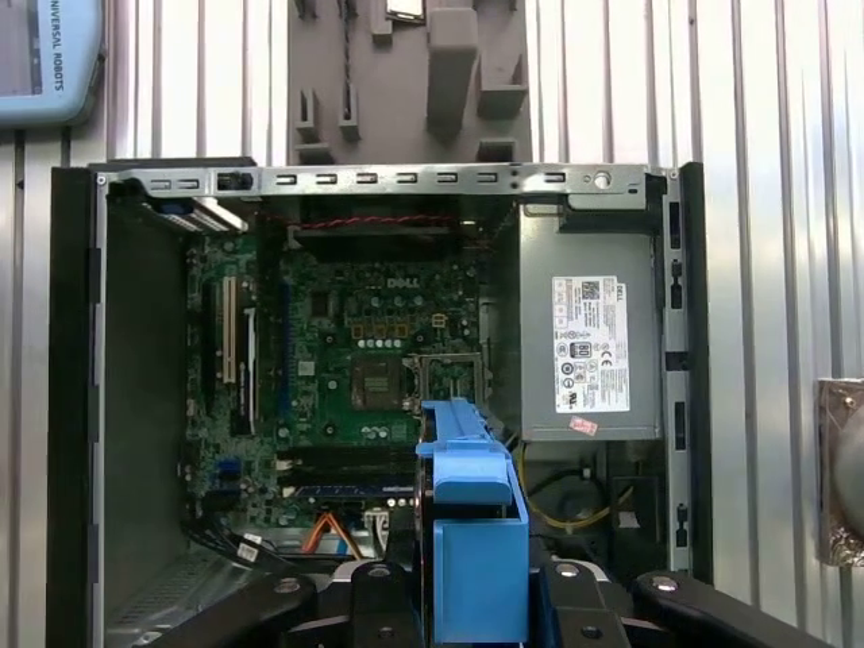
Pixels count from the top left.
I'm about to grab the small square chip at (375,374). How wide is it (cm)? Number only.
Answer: 4.1
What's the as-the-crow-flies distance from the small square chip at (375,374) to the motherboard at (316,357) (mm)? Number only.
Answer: 51
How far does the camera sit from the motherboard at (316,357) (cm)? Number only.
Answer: 44.4
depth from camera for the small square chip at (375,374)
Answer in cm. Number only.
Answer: 44.2
